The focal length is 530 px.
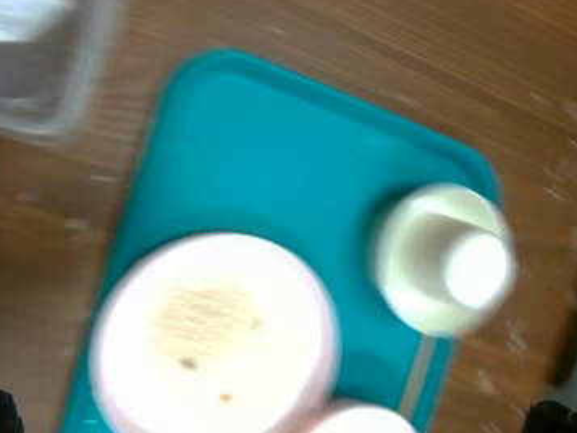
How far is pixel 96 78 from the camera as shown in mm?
369

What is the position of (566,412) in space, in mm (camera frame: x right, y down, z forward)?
(45, 32, 85)

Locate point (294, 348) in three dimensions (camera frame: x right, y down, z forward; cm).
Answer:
(0.5, 10.7, 42.5)

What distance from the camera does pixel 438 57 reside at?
463mm

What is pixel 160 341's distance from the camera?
0.389 metres

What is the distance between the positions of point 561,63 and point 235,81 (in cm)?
32.2

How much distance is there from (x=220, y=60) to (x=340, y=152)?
0.396 ft

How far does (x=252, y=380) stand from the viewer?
1.363 feet

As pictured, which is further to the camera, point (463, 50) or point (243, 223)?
point (463, 50)

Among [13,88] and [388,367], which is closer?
[13,88]

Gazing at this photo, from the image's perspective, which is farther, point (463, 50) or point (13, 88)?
point (463, 50)

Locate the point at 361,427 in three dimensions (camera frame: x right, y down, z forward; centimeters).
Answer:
(6.1, 17.7, 43.5)

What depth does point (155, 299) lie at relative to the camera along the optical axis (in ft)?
1.263

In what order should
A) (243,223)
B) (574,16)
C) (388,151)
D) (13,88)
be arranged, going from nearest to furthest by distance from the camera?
(13,88) < (243,223) < (388,151) < (574,16)

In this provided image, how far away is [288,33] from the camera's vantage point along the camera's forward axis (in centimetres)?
41.5

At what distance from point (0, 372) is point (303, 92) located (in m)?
0.303

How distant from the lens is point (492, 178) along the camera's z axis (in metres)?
0.471

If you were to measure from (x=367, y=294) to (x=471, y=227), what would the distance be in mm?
110

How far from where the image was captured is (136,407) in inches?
15.15

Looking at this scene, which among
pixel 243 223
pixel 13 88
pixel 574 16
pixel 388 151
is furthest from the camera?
pixel 574 16

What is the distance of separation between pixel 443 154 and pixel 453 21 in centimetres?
11.6

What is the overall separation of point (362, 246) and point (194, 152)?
0.531 ft

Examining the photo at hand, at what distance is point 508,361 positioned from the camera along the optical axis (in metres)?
0.518
